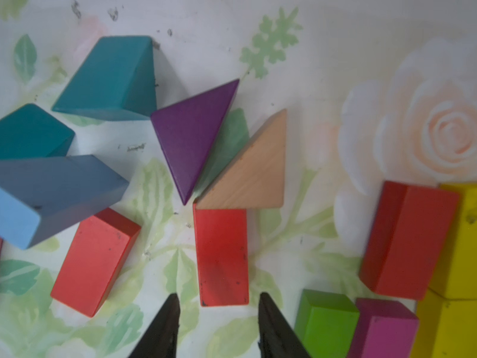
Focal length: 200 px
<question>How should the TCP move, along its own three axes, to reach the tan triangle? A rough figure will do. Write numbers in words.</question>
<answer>One centimetre right, then five centimetres up, then two centimetres forward</answer>
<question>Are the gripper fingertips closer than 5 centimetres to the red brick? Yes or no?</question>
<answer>Yes</answer>
